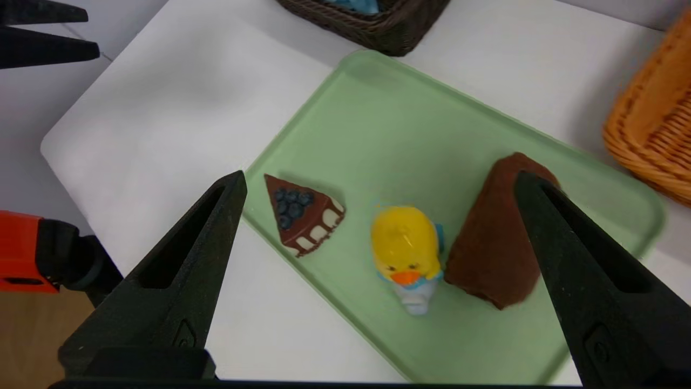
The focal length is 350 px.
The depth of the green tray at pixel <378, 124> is 16.7 in.
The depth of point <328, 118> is 17.7 in.
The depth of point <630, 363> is 2.5 in.
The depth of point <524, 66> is 15.6 in.
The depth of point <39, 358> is 55.0 in.
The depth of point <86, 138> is 23.1 in.
